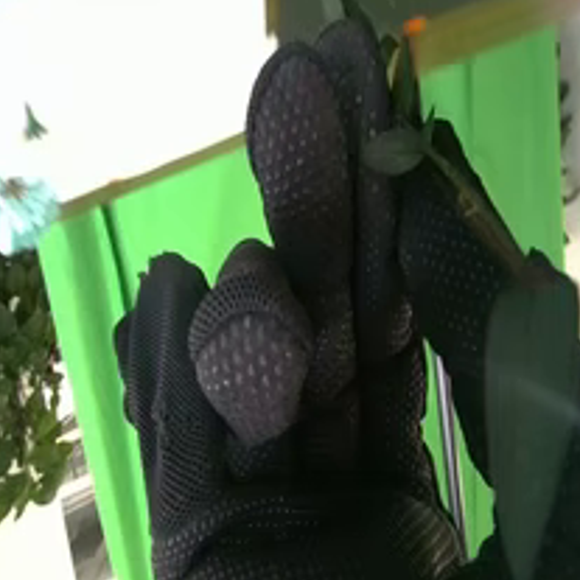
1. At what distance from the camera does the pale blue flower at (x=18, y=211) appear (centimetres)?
Somewhere near 20.2 centimetres.
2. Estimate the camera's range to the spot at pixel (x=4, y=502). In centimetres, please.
I'd say 239.9 centimetres.
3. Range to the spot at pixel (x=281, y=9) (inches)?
About 6.9 inches.
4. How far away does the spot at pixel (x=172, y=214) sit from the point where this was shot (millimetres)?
1188 millimetres, roughly.
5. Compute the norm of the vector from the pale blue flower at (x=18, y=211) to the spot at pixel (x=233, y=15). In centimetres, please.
Approximately 15.4 centimetres.
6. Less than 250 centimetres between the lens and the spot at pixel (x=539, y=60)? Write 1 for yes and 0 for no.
1
